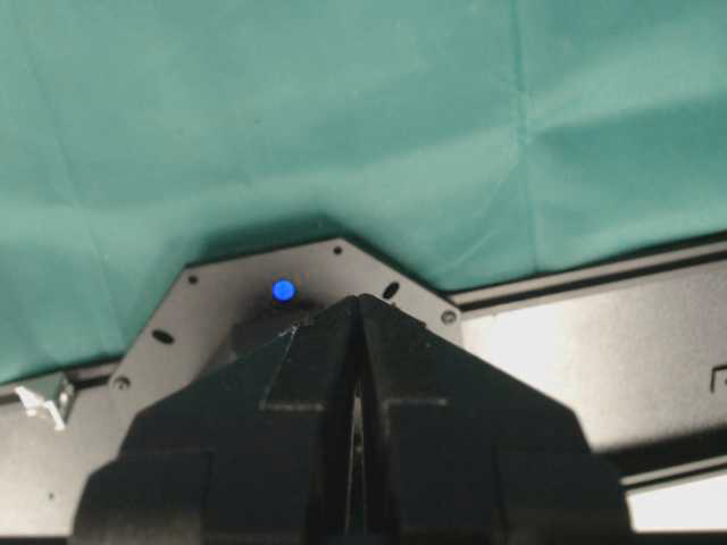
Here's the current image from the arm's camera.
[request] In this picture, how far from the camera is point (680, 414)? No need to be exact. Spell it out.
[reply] forty-nine centimetres
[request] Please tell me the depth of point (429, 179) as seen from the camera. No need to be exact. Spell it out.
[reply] thirty-seven centimetres
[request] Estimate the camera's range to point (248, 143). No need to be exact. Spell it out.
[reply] thirty-five centimetres
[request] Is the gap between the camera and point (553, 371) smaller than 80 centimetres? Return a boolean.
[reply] true
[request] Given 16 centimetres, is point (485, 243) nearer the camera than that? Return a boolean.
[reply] false
